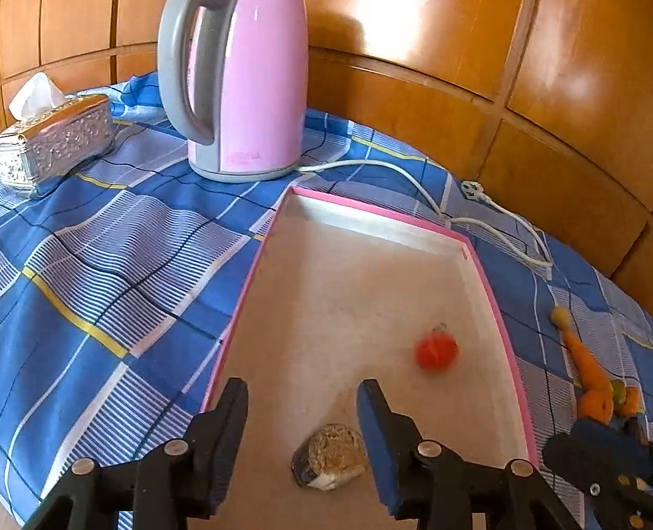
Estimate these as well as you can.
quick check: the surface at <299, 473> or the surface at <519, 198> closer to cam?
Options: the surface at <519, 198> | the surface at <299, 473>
the surface at <299, 473>
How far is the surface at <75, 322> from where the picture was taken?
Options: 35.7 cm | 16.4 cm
16.4 cm
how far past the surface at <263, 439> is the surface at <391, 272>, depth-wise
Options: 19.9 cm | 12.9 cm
12.9 cm
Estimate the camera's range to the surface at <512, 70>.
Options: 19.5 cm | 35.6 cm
35.6 cm
